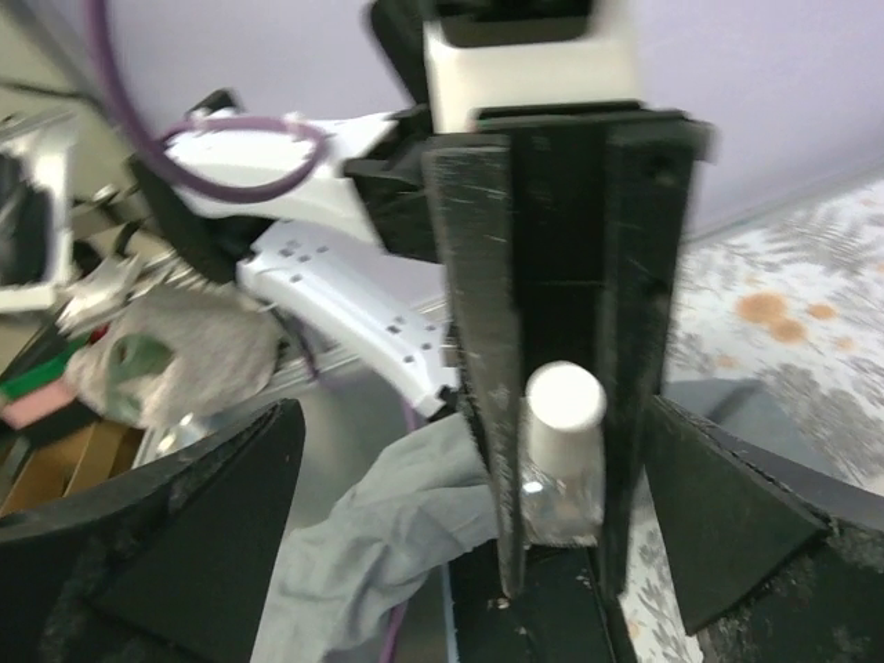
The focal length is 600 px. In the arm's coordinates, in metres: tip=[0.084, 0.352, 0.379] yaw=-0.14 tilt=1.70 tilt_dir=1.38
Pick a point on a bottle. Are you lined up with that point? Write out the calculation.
Bottle: pixel (561, 491)
Going straight down, the gripper lands at: (496, 453)
Offset right in the picture ≈ 0.016 m
Offset up in the picture ≈ -0.014 m
Picture right, in the arm's axes = (cos(yaw), sin(yaw)) = (cos(-0.14), sin(-0.14)) = (0.990, -0.140)
Picture up, in the arm's axes = (-sin(yaw), cos(yaw)) = (0.140, 0.990)
Move = offset right × picture right + offset up × picture up = 0.016 × (0.990, -0.140) + (-0.014) × (0.140, 0.990) = (0.014, -0.016) m
Goal = tip + move = (0.084, 0.352) + (0.014, -0.016) = (0.098, 0.336) m
Distance to move = √(0.014² + (-0.016)²) = 0.021 m
Lined up (within 0.02 m)? 0.021 ≥ 0.02, so no
